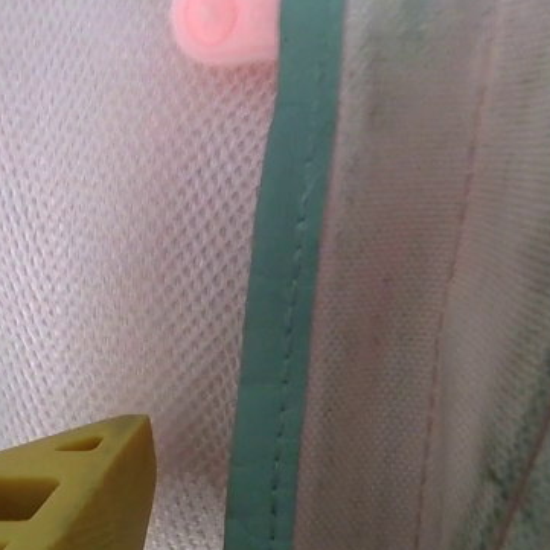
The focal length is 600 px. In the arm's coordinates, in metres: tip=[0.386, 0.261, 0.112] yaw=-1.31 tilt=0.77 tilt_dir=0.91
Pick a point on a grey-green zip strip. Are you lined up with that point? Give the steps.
Grey-green zip strip: pixel (296, 246)
Where the gripper would land if lowered vertically: (299, 441)
Gap right in the image ≈ 0.008 m
Gap up in the image ≈ 0.029 m
Image right, in the arm's axes = (cos(yaw), sin(yaw)) = (cos(-1.31), sin(-1.31)) = (0.258, -0.966)
Image up, in the arm's axes = (-sin(yaw), cos(yaw)) = (0.966, 0.258)
Move = gap right × image right + gap up × image up = 0.008 × (0.258, -0.966) + 0.029 × (0.966, 0.258) = (0.030, 0.000) m
Target = tip + move = (0.386, 0.261) + (0.030, 0.000) = (0.416, 0.261) m
Distance to move = √(0.030² + 0.000²) = 0.030 m
Lined up (within 0.02 m)? 0.030 ≥ 0.02, so no
